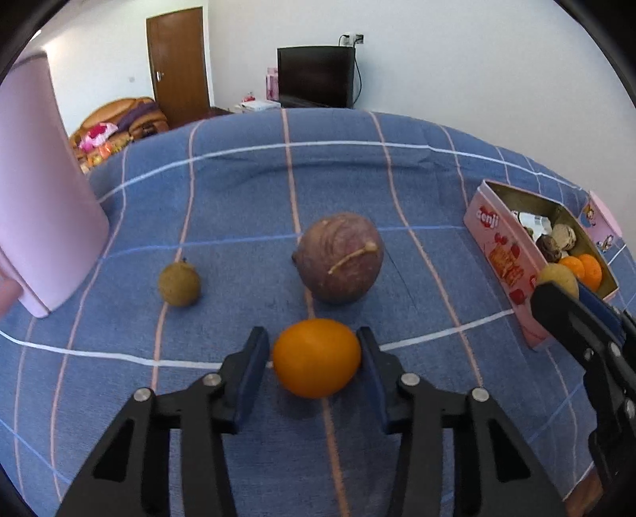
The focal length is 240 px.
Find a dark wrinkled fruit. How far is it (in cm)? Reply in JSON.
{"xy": [338, 255], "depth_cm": 10.9}
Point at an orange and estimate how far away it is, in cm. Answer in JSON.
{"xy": [317, 356], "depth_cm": 9.0}
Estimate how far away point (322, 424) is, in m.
0.099
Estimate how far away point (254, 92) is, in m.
2.087
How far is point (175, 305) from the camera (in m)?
0.126
